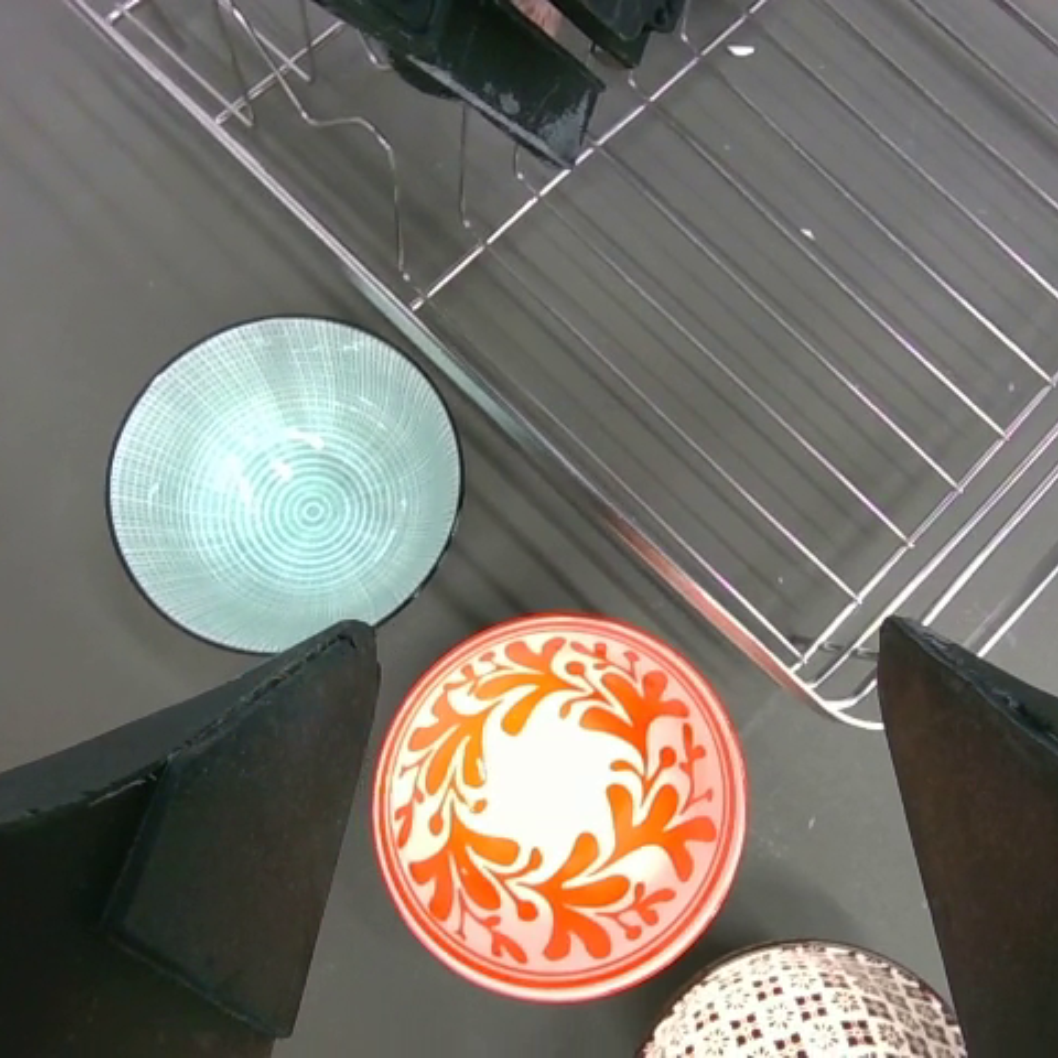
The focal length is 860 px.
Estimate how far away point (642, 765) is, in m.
0.305
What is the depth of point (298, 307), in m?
0.344
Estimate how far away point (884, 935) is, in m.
0.319
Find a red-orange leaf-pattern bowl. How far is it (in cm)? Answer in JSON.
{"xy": [558, 787], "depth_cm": 30.7}
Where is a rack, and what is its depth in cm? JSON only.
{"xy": [862, 254], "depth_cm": 36.4}
